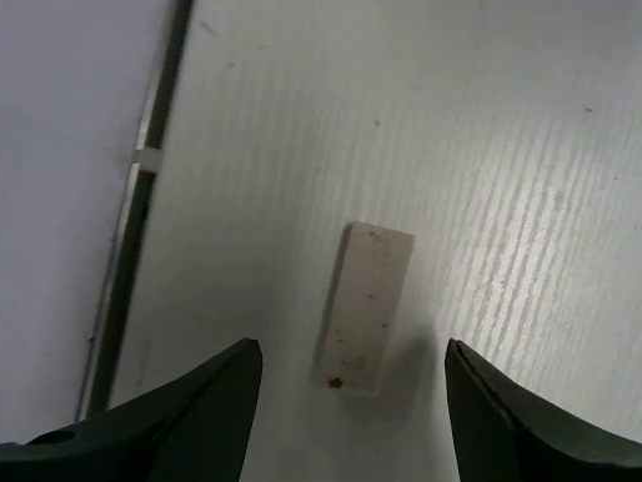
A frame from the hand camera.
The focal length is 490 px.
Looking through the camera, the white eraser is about sixteen centimetres away.
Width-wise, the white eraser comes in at two centimetres.
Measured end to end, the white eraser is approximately six centimetres.
